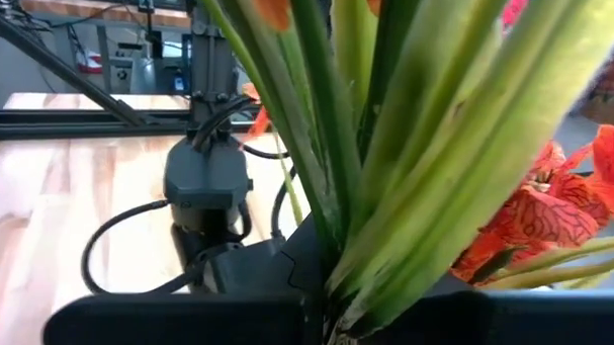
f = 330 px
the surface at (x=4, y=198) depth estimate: 43.0cm.
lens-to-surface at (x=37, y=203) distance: 43.4cm.
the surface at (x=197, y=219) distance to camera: 24.3cm.
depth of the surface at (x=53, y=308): 32.9cm.
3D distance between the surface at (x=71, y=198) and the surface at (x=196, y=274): 32.7cm.
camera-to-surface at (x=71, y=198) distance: 45.1cm.
